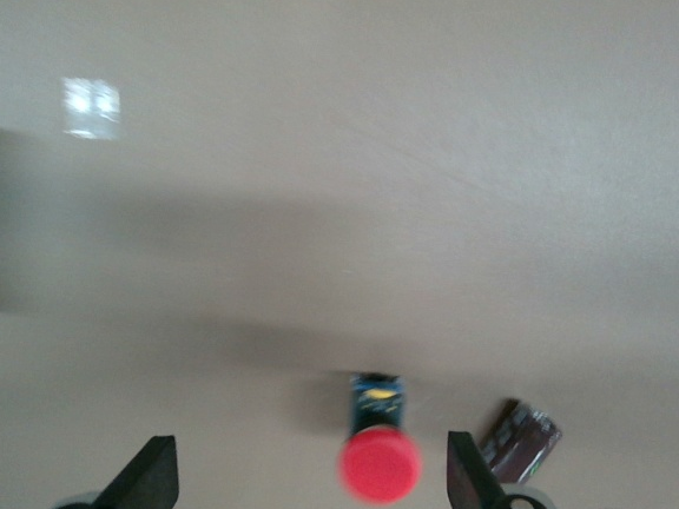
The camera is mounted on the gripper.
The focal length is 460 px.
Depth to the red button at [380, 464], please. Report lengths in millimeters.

I'd say 208 millimeters.

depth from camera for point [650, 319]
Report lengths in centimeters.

Depth: 26.9 centimeters.

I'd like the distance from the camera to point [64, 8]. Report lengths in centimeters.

Maybe 25.1 centimeters.

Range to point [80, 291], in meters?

I'd estimate 0.275 meters.

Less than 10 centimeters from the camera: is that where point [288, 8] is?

no

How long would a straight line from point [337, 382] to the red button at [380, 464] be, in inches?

Straight line: 3.0 inches.

